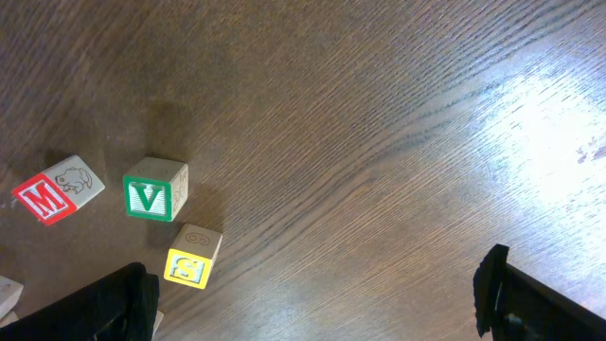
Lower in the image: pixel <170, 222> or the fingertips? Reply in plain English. In the image, the fingertips appear lower than pixel <170, 222>.
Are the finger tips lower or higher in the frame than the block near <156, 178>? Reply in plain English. The finger tips are lower in the frame.
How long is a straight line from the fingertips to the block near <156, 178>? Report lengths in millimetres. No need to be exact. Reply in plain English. From the fingertips, the distance to the block near <156, 178> comes to 134 millimeters.
